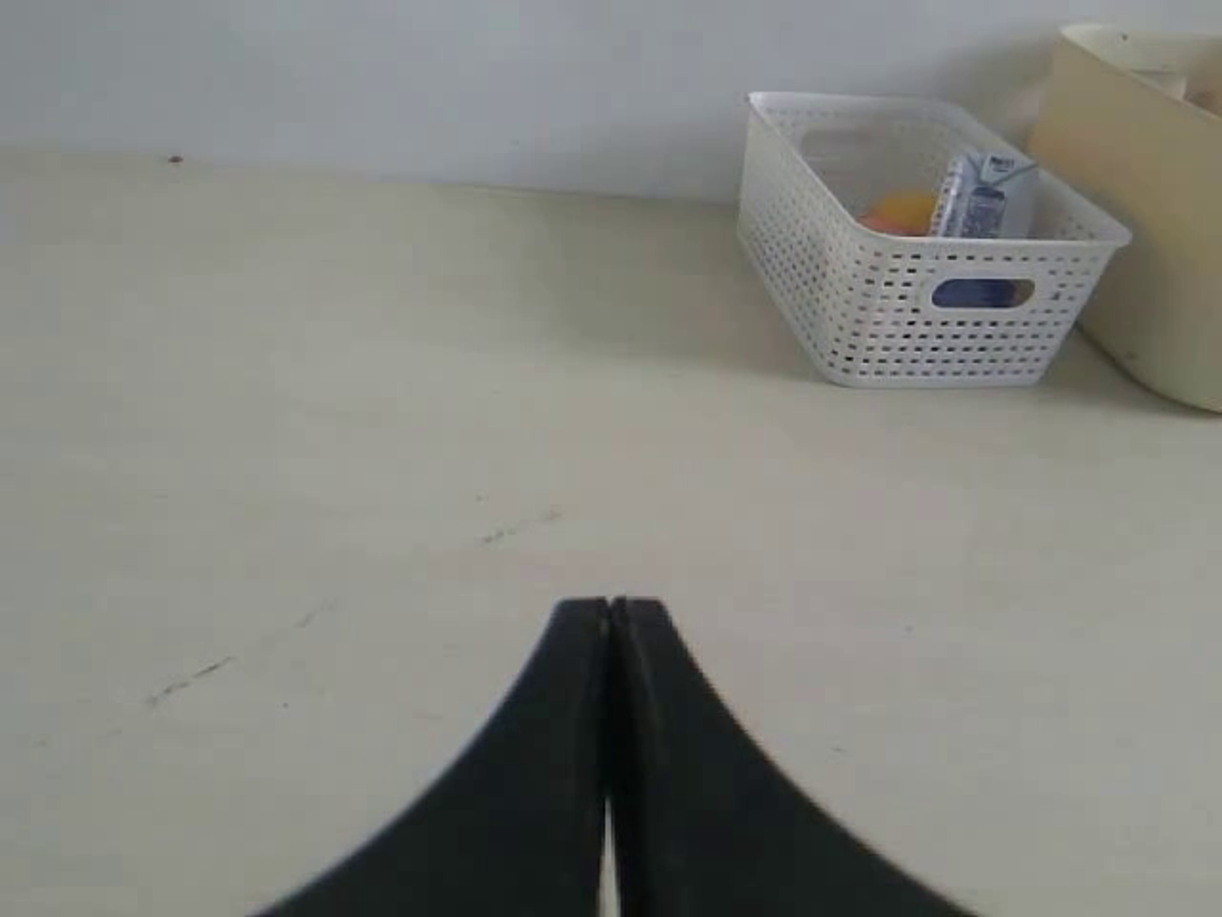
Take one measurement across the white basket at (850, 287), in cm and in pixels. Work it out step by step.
Actual span ≈ 21.6 cm
Opposite edges: (742, 235), (1112, 253)
Span in the image = √((1112 - 742)² + (253 - 235)²) = 370 px
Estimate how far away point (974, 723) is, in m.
0.32
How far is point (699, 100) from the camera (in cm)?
63.1
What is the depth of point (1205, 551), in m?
0.41
